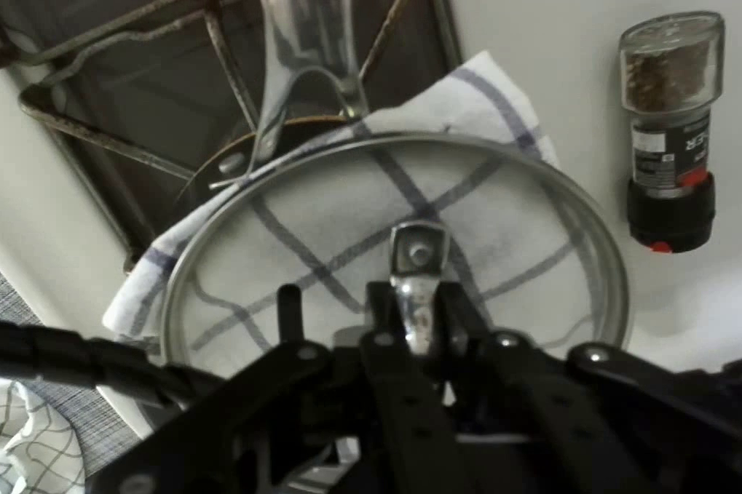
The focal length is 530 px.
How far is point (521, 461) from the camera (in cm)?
9.0
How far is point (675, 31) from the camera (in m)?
0.26
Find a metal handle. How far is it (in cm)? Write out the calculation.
Pixel: (420, 238)
Endpoints: (390, 283), (436, 290)
Apparent size = √((436 − 390)² + (290 − 283)²) = 47 px
True size ≈ 1.4 cm
Distance = focal length × true size ÷ apparent size = 530 × 1.4 ÷ 47 = 15.8 cm
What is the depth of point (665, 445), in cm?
10.3
